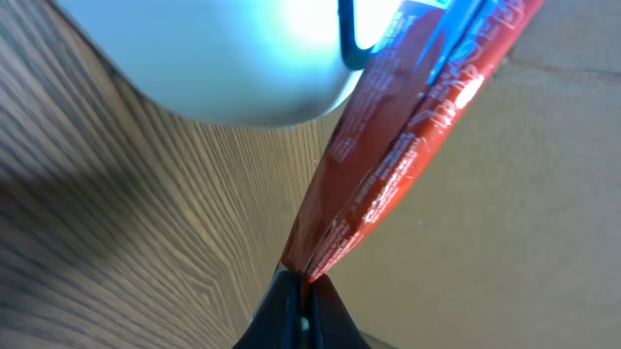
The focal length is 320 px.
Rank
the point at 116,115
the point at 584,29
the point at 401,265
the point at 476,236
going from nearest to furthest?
the point at 116,115 < the point at 584,29 < the point at 476,236 < the point at 401,265

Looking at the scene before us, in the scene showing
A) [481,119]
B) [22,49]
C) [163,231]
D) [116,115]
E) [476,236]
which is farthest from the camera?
[476,236]

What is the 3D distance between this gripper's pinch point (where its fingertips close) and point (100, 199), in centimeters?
7.2

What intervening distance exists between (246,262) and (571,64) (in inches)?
9.12

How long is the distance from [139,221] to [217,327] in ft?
0.38

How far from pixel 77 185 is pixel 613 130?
0.28 m

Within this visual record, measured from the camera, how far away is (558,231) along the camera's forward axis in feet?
0.88

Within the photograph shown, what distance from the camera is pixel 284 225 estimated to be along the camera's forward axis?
25.7 centimetres

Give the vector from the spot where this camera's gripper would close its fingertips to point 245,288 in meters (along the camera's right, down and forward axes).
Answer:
(-0.044, 0.046, 0.127)

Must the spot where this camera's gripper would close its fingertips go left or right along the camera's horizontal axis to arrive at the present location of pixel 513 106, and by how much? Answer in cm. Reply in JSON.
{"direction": "right", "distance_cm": 13.9}

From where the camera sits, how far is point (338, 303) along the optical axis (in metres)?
0.07

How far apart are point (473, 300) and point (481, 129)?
27.4 cm

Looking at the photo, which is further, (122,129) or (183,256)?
(183,256)

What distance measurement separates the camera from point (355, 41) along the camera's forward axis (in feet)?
0.26

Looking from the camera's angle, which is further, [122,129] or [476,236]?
[476,236]

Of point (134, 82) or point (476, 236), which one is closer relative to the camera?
point (134, 82)

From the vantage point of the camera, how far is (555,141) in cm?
21.4

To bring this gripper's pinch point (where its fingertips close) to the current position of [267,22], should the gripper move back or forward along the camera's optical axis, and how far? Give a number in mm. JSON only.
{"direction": "back", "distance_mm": 31}

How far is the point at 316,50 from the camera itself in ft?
0.24

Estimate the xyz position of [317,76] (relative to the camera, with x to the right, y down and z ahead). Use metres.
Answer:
(0.003, -0.025, 0.080)

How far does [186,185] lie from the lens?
0.446 feet

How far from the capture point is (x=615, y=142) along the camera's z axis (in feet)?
0.65

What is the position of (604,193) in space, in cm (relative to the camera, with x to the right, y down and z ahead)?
(21.4, 1.4, 22.5)

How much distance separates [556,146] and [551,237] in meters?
0.11

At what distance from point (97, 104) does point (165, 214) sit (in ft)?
0.17

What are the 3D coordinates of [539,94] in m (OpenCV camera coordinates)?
(0.147, -0.050, 0.199)

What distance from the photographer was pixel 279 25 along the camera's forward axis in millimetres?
65
